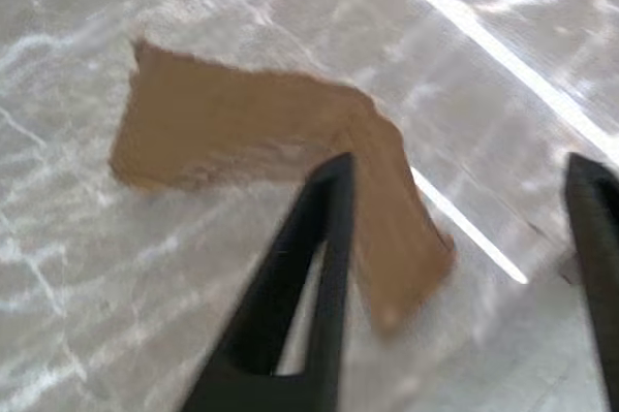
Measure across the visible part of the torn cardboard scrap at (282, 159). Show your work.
Actual span: about 17.3 cm
Edge pixels: (135, 74), (453, 259)
Apparent span = sqrt((453 - 135)^2 + (259 - 74)^2) = 368 px
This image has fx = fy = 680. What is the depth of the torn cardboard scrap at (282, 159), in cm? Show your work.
Distance = focal length * actual span / apparent span = 680 * 17.3 / 368 = 32.0 cm
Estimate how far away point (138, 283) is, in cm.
27.3
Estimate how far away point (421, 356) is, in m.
0.266
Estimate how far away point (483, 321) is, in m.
0.272
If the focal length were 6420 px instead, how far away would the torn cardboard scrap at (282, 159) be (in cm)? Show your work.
Distance = focal length * actual span / apparent span = 6420 * 17.3 / 368 = 301.8 cm
